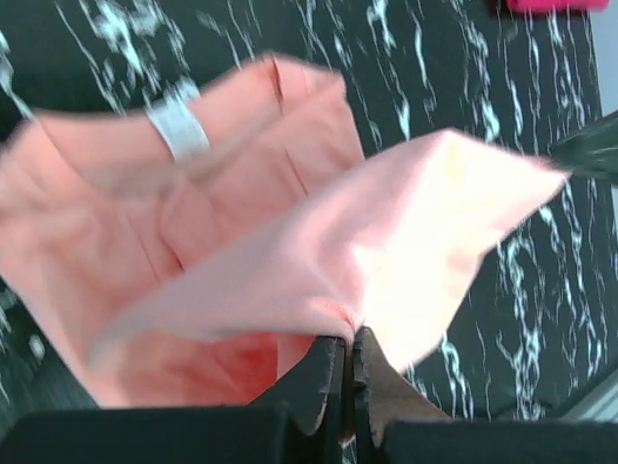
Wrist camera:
Width-wise, the white label comes in at 1 inch.
In camera coordinates, the cloth at (x=134, y=249) has a depth of 10 inches.
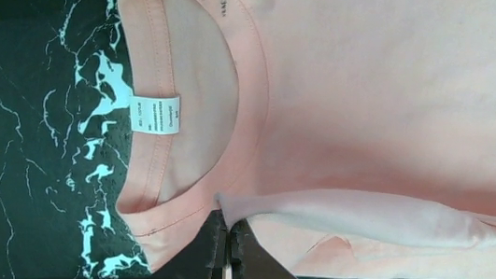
In camera coordinates, the t-shirt has a depth of 10 inches.
